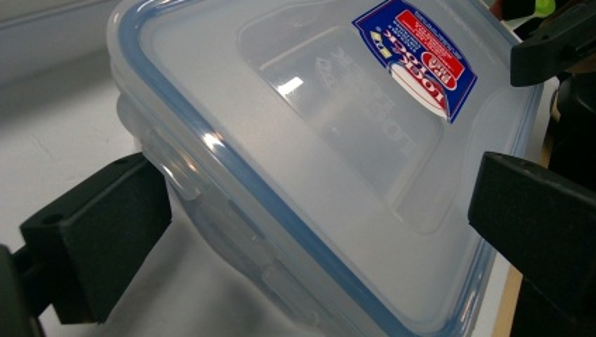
farther of point (200, 129) and point (138, 312) = point (138, 312)
farther of point (62, 134) and point (104, 186) = point (62, 134)
farther of point (529, 181) and point (221, 263) = point (221, 263)
range to point (52, 17) (cm) = 14
straight-line distance point (62, 134) to point (529, 181) (cm) = 16
straight-line distance point (104, 186) to point (200, 129) (cm) = 2
